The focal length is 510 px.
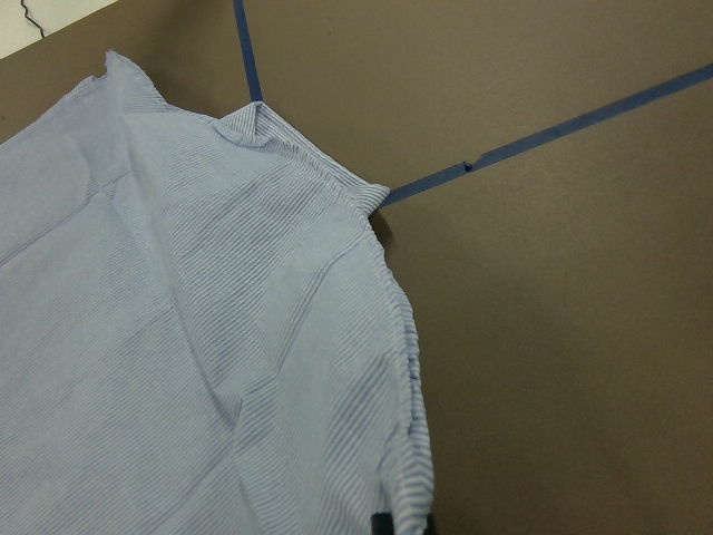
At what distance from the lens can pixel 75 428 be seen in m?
0.314

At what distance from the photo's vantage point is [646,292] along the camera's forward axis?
0.260 metres

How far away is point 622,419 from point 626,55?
234 millimetres

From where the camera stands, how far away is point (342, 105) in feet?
1.281

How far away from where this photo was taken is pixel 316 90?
0.407 m

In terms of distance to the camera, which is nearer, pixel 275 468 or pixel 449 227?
pixel 275 468

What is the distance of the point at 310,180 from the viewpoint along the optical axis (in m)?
0.335

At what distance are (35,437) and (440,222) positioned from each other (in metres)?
0.286

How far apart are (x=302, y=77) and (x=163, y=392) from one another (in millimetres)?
266

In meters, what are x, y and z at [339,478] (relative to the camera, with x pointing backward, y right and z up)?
(-0.197, -0.007, -0.082)

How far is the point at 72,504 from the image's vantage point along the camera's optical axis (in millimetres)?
289

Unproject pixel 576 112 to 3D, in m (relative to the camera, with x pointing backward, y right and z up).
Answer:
(-0.323, 0.137, 0.097)

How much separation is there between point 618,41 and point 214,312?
31.4cm

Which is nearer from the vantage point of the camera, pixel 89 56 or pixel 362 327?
pixel 362 327

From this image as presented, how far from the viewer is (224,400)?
282 mm

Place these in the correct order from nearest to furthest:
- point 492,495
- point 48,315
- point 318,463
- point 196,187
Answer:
1. point 318,463
2. point 492,495
3. point 196,187
4. point 48,315

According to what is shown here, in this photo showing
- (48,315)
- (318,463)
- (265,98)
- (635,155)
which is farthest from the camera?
(265,98)

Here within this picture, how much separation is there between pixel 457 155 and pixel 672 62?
0.143 metres

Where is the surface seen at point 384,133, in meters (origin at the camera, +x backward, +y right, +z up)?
(-0.364, 0.019, 0.094)

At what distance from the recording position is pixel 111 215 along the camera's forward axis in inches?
15.68

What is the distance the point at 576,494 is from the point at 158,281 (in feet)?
0.904

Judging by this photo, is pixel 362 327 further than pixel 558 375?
No

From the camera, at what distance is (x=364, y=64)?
405 mm
